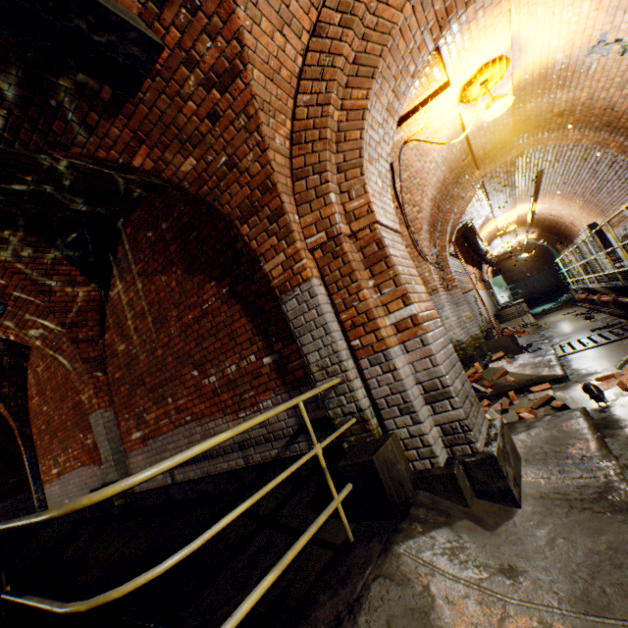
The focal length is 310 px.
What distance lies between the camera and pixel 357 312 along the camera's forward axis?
2828 mm

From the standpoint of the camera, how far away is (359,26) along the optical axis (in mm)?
2703

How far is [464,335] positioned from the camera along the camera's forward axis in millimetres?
7656

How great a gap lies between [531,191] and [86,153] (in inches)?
521

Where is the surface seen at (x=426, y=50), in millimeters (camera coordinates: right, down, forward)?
(1092, -2561, 3053)

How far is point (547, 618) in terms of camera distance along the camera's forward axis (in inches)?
58.3

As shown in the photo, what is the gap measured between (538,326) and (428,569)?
12.9 meters

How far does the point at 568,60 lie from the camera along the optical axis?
4.83 metres

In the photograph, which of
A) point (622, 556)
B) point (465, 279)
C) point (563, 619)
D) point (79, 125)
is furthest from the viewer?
point (465, 279)

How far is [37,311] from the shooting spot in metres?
5.18

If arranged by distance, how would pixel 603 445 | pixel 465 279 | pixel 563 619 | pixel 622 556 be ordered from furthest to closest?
1. pixel 465 279
2. pixel 603 445
3. pixel 622 556
4. pixel 563 619

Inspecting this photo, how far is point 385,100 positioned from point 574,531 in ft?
12.1

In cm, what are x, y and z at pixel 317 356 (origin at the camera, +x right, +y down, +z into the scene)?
(3, 41, 299)

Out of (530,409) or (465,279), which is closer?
(530,409)

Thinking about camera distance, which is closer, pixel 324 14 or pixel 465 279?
pixel 324 14

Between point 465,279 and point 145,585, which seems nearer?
point 145,585

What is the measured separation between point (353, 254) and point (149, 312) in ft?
11.6

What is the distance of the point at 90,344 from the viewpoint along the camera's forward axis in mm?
5668

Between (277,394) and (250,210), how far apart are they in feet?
6.58

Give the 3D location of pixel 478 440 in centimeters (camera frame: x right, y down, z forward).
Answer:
(133, 102, 254)

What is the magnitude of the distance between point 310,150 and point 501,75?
159 inches

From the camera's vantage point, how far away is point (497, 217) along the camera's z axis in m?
13.1

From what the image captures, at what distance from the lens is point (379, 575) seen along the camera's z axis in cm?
175
